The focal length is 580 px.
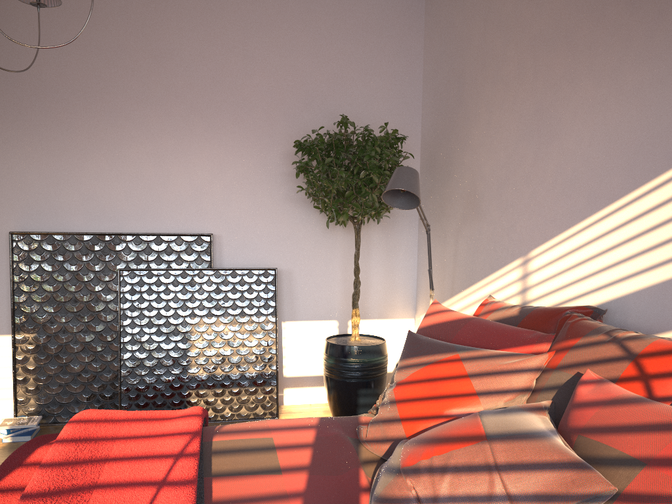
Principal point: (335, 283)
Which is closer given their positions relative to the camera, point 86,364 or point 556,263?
point 556,263

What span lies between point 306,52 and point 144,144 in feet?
4.14

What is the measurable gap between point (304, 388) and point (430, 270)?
142 cm

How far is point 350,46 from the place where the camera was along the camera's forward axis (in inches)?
160

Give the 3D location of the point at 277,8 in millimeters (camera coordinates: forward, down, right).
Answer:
(3927, -1859, -397)

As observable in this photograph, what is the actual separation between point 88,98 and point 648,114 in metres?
3.23

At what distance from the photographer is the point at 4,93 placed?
3.63 m

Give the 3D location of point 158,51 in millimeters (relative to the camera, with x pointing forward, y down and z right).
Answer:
(3796, -1519, -1160)

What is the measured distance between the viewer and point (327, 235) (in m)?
4.17

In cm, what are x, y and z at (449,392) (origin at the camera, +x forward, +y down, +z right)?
(200, 37, 39)

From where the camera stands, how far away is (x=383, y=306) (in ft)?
14.2

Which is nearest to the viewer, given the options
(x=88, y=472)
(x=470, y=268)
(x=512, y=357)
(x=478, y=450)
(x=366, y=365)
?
(x=478, y=450)

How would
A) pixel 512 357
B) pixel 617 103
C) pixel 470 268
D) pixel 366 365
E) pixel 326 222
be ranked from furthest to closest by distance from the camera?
pixel 326 222
pixel 366 365
pixel 470 268
pixel 617 103
pixel 512 357

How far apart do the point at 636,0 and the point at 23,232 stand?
3.49m

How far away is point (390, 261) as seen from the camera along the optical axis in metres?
4.30

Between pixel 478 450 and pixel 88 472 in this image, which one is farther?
pixel 88 472

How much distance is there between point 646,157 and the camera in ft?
6.83

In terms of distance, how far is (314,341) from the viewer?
4234mm

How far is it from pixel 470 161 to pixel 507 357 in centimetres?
174

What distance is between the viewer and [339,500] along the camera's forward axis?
5.65 feet

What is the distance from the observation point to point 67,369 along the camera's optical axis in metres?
3.76

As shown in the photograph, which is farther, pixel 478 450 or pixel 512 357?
pixel 512 357

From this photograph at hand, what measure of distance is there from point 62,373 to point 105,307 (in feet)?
1.65
